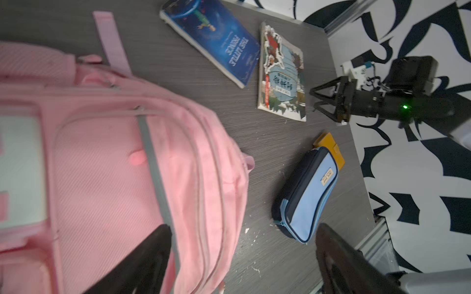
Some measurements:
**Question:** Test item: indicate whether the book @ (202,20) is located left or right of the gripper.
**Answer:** left

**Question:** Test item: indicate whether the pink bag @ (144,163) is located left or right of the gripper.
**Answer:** left

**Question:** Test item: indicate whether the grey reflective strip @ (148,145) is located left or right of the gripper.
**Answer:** left

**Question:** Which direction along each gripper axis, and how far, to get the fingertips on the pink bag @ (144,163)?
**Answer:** left by 11.6 cm, then down by 2.6 cm, then forward by 10.8 cm

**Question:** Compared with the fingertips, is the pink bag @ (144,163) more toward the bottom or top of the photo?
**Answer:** top

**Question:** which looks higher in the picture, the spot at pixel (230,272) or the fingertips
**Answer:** the fingertips

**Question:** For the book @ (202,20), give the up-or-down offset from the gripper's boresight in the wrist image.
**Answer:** up by 14.5 cm

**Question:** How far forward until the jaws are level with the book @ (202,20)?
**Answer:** ~36.3 cm

